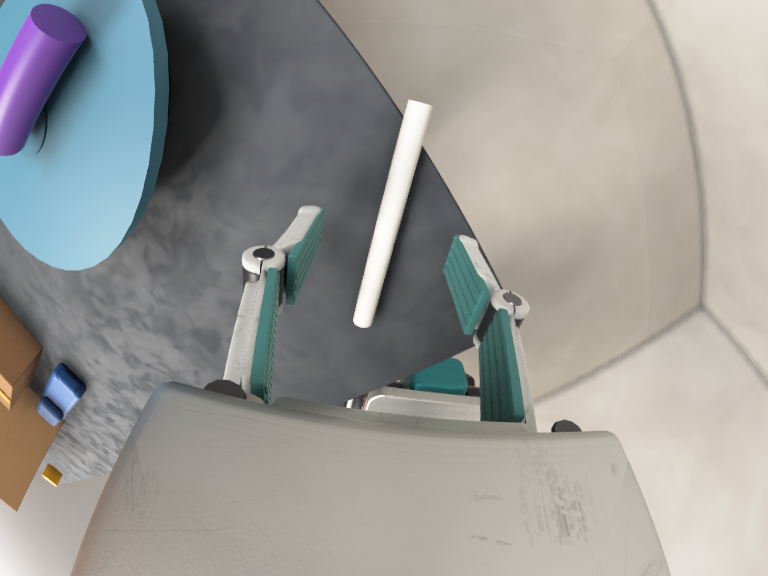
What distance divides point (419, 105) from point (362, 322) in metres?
0.144

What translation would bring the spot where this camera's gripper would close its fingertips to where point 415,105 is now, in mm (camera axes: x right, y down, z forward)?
(15, -77, -15)

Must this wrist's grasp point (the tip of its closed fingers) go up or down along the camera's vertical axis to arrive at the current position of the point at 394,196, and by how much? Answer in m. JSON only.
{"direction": "up", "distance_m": 0.034}

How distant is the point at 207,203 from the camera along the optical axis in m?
0.198

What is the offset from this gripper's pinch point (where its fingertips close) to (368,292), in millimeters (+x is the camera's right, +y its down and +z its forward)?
(-11, 20, 47)

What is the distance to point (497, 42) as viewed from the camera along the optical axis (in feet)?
2.294

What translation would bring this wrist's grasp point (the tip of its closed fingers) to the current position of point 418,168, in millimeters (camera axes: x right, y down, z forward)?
(19, -52, 16)

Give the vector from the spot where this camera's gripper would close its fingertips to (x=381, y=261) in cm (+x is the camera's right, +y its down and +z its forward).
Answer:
(-0.3, 0.1, 3.5)

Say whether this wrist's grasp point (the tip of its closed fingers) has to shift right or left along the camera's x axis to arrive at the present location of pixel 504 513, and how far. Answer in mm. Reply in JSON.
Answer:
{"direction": "right", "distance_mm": 17}

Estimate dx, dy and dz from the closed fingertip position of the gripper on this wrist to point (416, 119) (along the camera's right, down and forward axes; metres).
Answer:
(0.016, -0.070, -0.012)

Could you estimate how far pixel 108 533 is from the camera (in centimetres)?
2.5

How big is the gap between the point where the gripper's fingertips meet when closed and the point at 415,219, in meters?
0.046

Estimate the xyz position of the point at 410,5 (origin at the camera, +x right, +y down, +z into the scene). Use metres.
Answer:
(0.068, -0.729, 0.655)

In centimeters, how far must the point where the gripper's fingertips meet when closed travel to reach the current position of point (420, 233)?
4.8

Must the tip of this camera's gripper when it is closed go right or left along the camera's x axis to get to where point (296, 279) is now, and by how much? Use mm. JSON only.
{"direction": "left", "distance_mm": 37}

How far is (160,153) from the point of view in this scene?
0.440 ft

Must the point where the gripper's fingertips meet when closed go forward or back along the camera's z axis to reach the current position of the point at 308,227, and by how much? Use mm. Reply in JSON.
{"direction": "back", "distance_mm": 21}

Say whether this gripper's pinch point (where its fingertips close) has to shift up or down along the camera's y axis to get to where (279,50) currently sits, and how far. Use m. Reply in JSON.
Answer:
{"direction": "up", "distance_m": 0.114}
